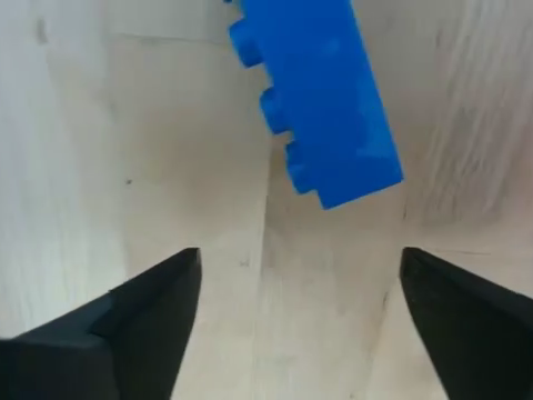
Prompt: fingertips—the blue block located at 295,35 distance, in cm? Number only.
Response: 6

